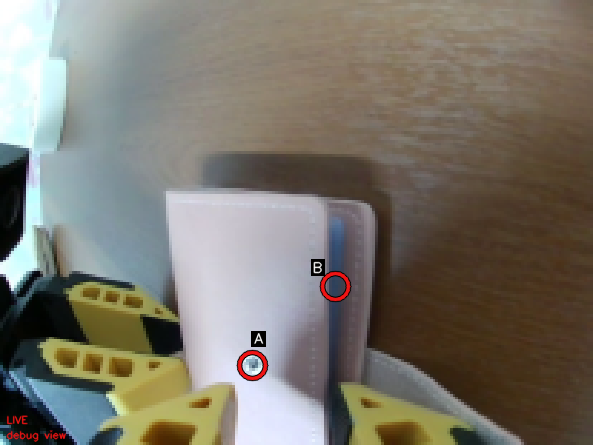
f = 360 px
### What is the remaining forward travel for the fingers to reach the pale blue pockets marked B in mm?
The pale blue pockets marked B: 15 millimetres.

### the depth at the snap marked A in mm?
Maybe 106 millimetres.

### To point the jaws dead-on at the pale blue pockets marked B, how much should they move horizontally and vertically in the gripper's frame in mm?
Shift it 8 millimetres right and 26 millimetres up.

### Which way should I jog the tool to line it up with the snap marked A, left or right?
Confirmed: left.

